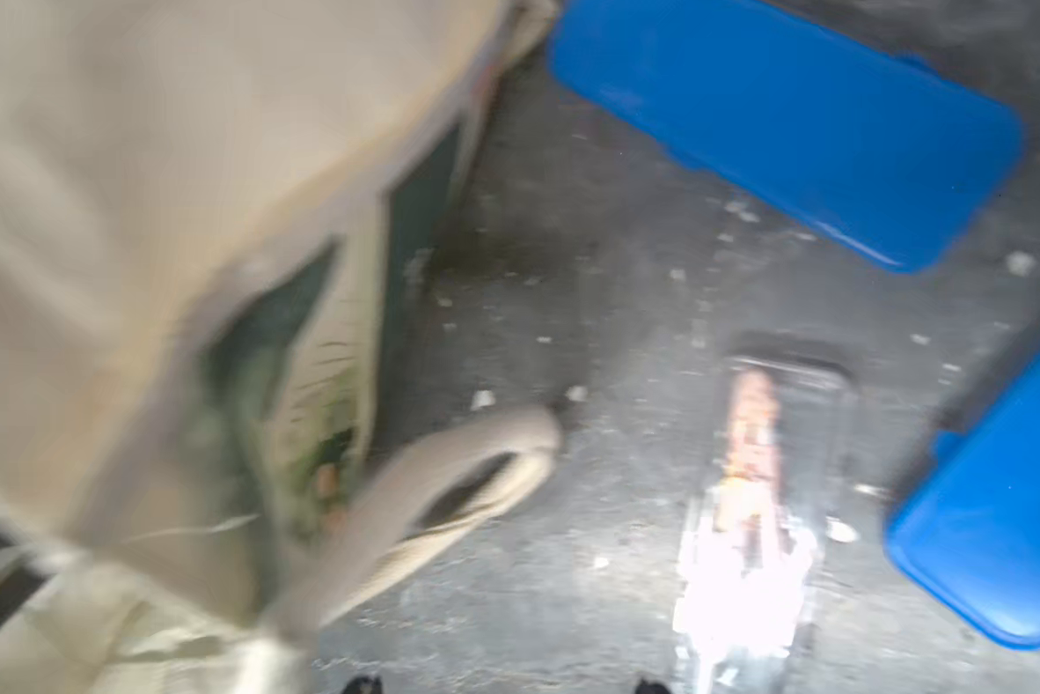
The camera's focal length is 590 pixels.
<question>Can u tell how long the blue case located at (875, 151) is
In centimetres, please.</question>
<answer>16</answer>
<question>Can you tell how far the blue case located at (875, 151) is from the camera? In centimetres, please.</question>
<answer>18</answer>
